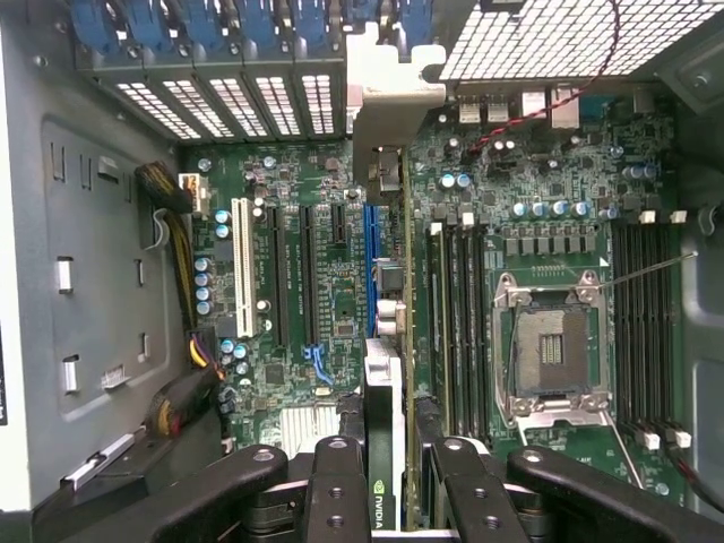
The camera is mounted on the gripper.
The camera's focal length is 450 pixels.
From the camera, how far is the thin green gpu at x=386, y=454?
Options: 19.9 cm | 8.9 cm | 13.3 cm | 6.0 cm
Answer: 13.3 cm
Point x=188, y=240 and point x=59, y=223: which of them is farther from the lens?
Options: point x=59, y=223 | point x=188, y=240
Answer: point x=188, y=240
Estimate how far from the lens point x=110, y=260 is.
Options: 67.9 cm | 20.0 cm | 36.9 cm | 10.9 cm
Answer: 20.0 cm
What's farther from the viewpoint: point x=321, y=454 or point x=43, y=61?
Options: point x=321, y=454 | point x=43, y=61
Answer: point x=43, y=61
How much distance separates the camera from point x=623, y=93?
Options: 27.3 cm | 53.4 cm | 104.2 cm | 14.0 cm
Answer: 27.3 cm
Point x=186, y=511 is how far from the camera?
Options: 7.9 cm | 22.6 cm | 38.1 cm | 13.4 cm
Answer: 7.9 cm
